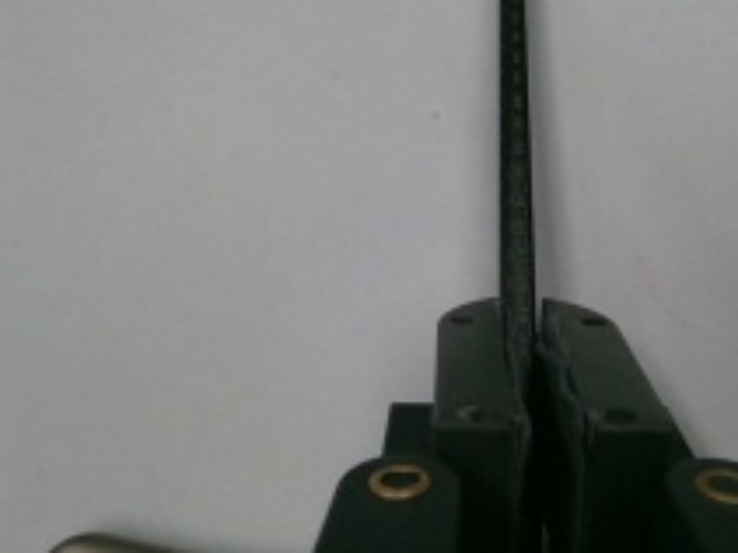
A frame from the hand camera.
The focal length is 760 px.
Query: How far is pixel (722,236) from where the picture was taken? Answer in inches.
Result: 4.6
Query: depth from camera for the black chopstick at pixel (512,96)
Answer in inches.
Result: 5.4
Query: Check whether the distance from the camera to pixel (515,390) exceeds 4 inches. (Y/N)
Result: N.
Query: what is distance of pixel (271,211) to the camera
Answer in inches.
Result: 5.4
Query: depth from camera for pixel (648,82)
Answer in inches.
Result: 5.3
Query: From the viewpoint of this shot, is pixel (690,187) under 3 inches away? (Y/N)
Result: N.
